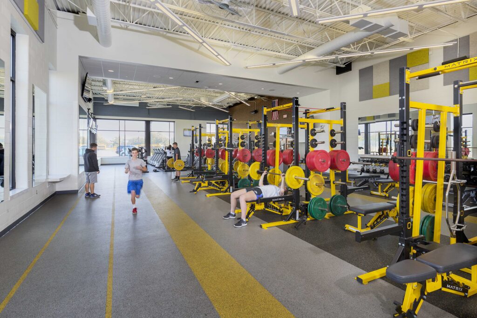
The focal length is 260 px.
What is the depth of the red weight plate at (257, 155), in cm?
608.2
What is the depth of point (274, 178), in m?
4.934
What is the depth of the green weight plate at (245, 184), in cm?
614.8
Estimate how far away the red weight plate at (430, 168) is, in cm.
314.3
